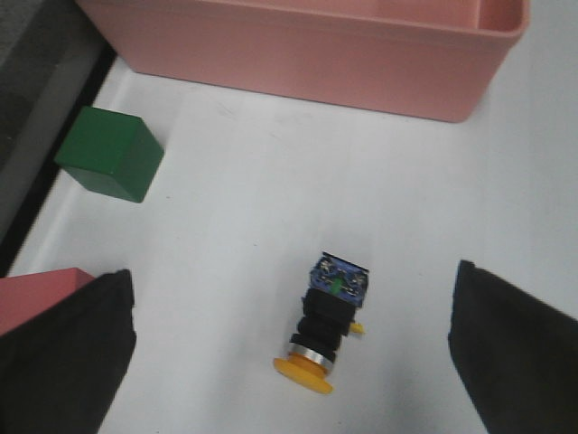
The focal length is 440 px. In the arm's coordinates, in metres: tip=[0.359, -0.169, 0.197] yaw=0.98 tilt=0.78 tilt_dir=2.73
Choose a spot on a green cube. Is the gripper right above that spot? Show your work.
Green cube: pixel (109, 151)
Where the gripper would land: (324, 361)
Error right in the image ~ -0.143 m
Error up in the image ~ 0.132 m
Image right, in the arm's axes = (cos(yaw), sin(yaw)) = (cos(0.98), sin(0.98)) = (0.557, 0.830)
Image up, in the arm's axes = (-sin(yaw), cos(yaw)) = (-0.830, 0.557)
Move = error right * image right + error up * image up = -0.143 * (0.557, 0.830) + 0.132 * (-0.830, 0.557) = (-0.189, -0.045) m
Goal = tip + move = (0.359, -0.169) + (-0.189, -0.045) = (0.170, -0.214) m
Length of the move = sqrt((-0.189)**2 + (-0.045)**2) = 0.194 m
Lined up (within 0.02 m)? 0.194 >= 0.02, so no
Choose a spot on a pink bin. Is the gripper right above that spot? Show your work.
Pink bin: pixel (416, 58)
Where the gripper would land: (324, 361)
Error right in the image ~ 0.063 m
Error up in the image ~ 0.181 m
Image right, in the arm's axes = (cos(yaw), sin(yaw)) = (cos(0.98), sin(0.98)) = (0.557, 0.830)
Image up, in the arm's axes = (-sin(yaw), cos(yaw)) = (-0.830, 0.557)
Move = error right * image right + error up * image up = 0.063 * (0.557, 0.830) + 0.181 * (-0.830, 0.557) = (-0.115, 0.153) m
Goal = tip + move = (0.359, -0.169) + (-0.115, 0.153) = (0.244, -0.016) m
Length of the move = sqrt((-0.115)**2 + 0.153**2) = 0.191 m
Lined up (within 0.02 m)? 0.191 >= 0.02, so no
